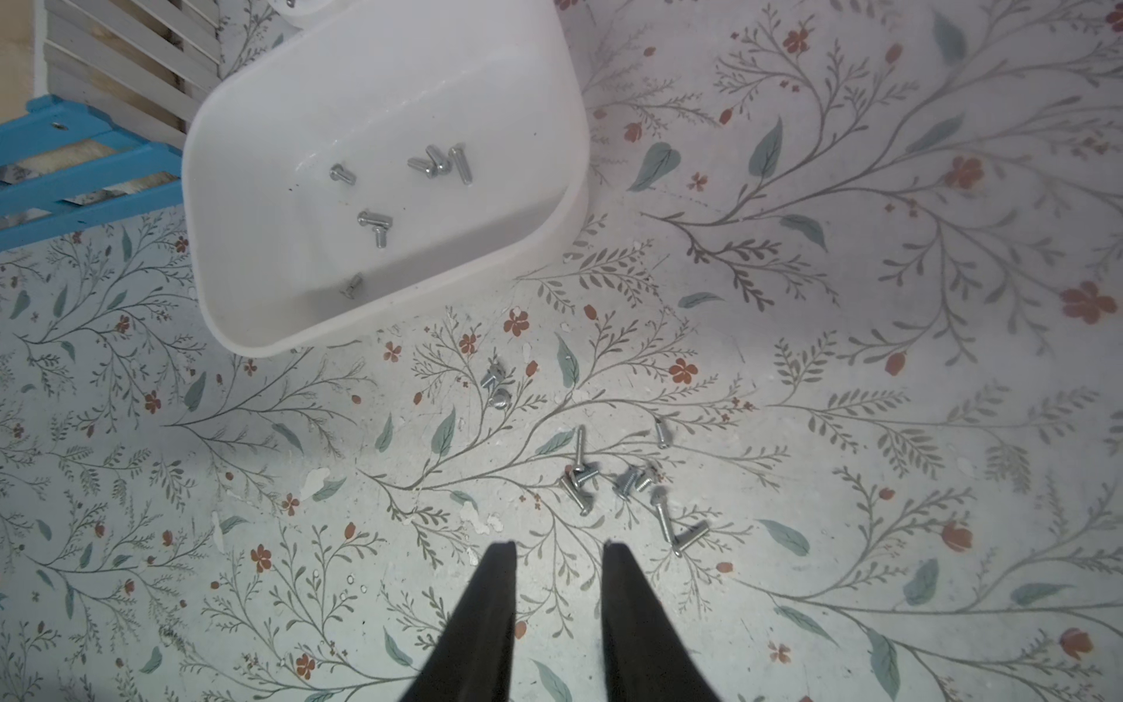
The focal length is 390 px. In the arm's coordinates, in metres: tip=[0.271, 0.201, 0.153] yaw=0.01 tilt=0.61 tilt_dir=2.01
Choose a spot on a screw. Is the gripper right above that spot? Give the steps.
Screw: at (575, 493)
Spot straight below the gripper: (626, 458)
Error right in the picture ≈ -0.029 m
Error up in the picture ≈ -0.020 m
Picture right, in the arm's axes = (cos(yaw), sin(yaw)) = (cos(0.01), sin(0.01)) = (1.000, 0.010)
Picture up, in the arm's axes = (-sin(yaw), cos(yaw)) = (-0.010, 1.000)
Move = error right × picture right + error up × picture up = -0.029 × (1.000, 0.010) + (-0.020) × (-0.010, 1.000) = (-0.029, -0.020) m
New position = tip + move = (0.271, 0.201) + (-0.029, -0.020) = (0.242, 0.181) m
Length of the move = √((-0.029)² + (-0.020)²) = 0.035 m
Lined up (within 0.02 m)? 0.035 ≥ 0.02, so no
